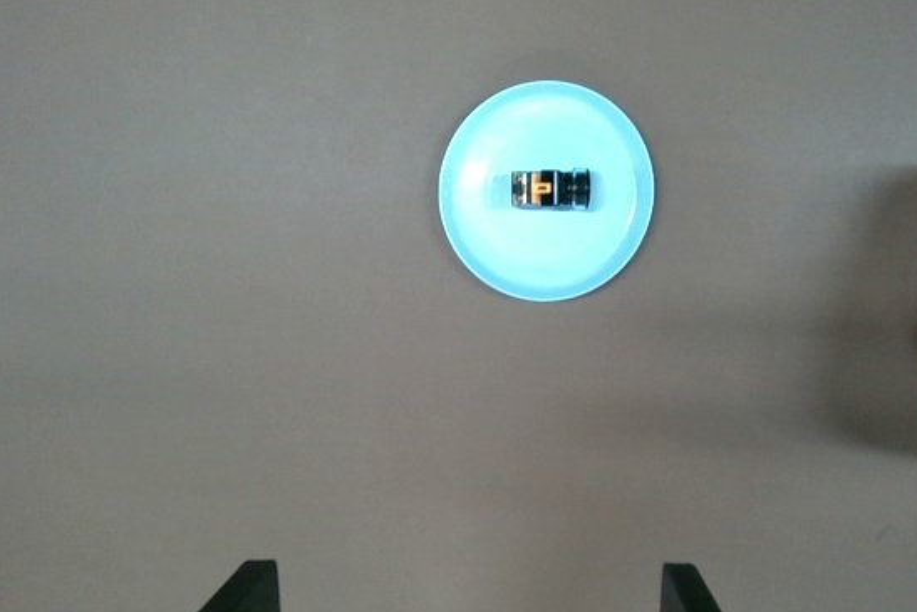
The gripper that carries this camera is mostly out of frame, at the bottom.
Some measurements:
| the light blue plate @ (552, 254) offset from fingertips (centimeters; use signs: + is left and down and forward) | [-5, -11, 43] |
